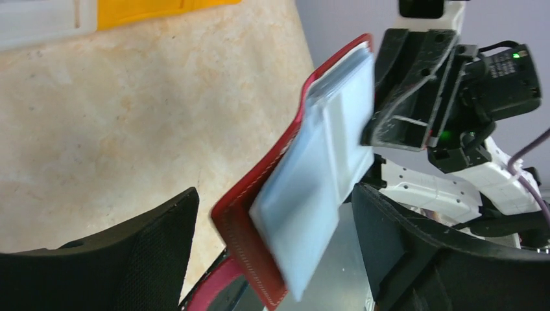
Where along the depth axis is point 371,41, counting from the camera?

About 183 mm

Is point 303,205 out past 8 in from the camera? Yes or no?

No

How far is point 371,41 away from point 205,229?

About 274 mm

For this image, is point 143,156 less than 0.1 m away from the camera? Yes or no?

No

